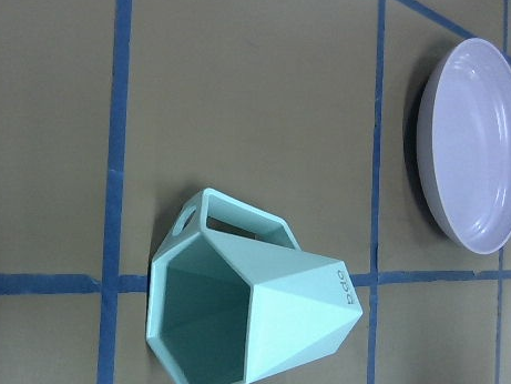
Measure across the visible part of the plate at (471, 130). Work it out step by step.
Physical size ≈ 19.4 cm
Opposite edges: (472, 39), (472, 251)
Apparent size = 251 - 39 = 212 px
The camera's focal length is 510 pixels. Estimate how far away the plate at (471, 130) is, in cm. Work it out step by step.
Depth = focal length · physical size / apparent size = 510 · 19.4 / 212 = 46.7 cm
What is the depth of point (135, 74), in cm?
28.1
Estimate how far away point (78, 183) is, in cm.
26.0
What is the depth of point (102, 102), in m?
0.27
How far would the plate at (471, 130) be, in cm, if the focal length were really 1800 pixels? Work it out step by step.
Depth = focal length · physical size / apparent size = 1800 · 19.4 / 212 = 164.7 cm
